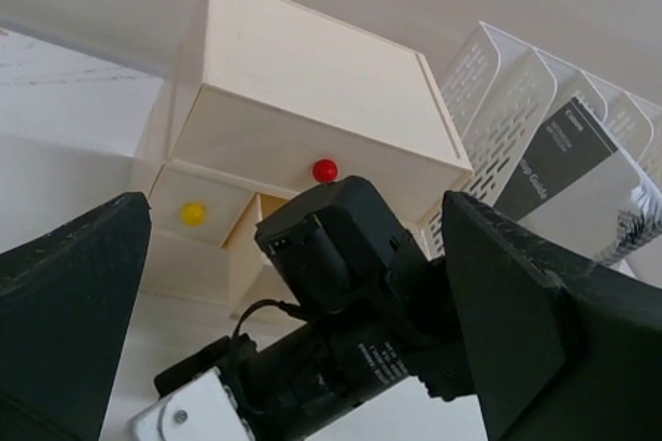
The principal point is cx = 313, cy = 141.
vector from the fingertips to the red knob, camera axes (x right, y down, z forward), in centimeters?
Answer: [1.4, 0.5, 28.6]
